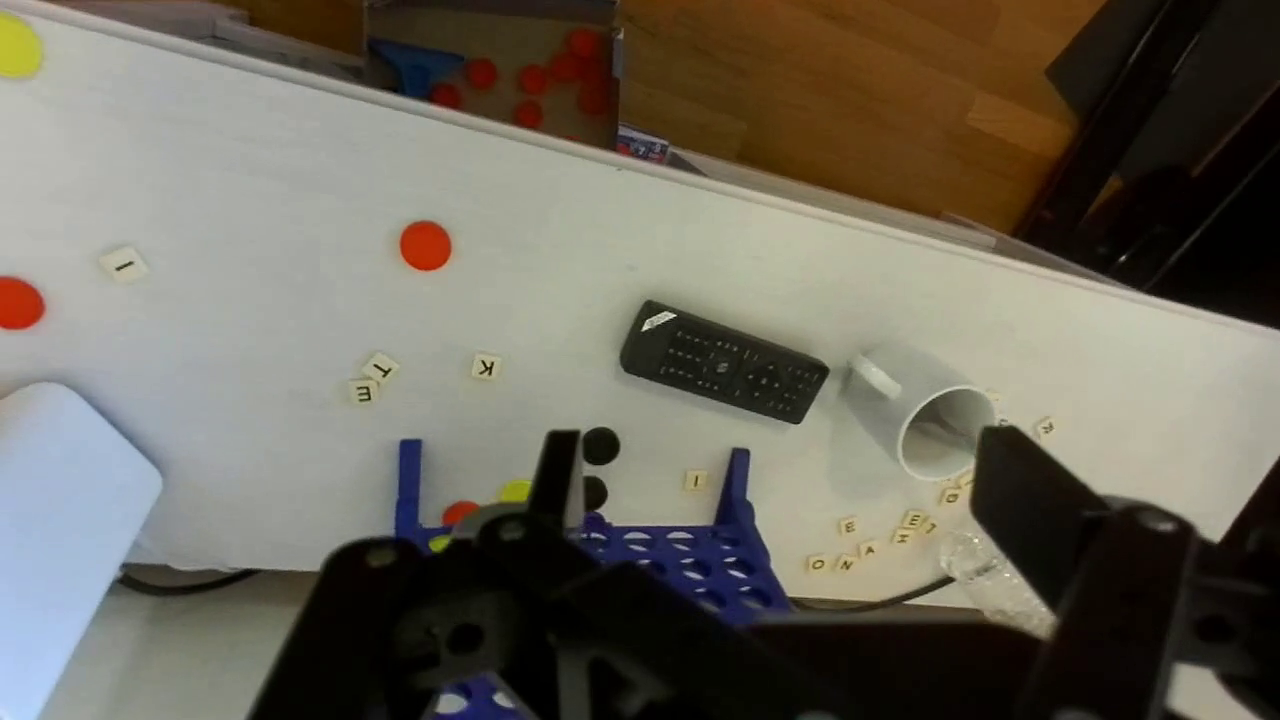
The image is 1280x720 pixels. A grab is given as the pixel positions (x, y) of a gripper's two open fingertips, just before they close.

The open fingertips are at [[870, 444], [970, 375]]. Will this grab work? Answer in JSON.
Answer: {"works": true}

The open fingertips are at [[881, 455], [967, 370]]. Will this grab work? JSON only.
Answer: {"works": true}

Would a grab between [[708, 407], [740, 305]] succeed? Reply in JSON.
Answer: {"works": true}

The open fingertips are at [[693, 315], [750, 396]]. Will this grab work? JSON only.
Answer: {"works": false, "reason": "too_narrow"}

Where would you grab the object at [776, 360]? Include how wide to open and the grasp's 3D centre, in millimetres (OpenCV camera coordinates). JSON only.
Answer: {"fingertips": [[694, 405], [752, 308]], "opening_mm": 90, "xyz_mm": [60, -4, 566]}

